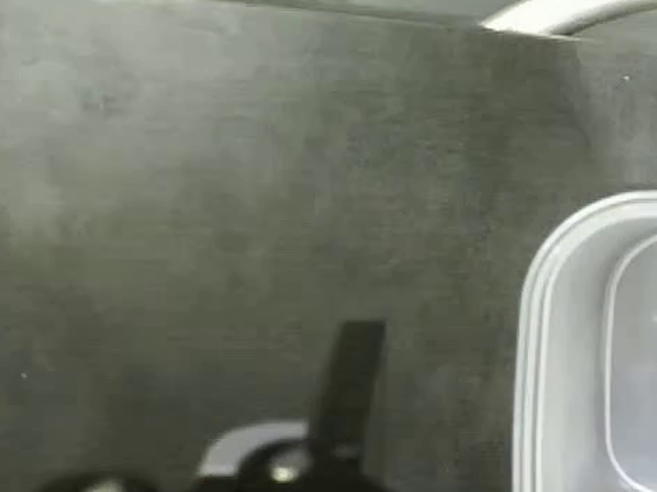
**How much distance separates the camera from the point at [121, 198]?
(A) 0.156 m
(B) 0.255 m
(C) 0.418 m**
C

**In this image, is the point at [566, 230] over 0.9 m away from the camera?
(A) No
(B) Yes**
A

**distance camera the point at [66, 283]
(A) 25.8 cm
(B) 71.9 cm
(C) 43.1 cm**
C

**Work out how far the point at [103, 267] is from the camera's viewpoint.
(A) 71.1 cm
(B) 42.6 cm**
B

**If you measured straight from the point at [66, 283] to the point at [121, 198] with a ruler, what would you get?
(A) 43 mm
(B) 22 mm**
A

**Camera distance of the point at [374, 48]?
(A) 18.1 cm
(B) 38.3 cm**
B

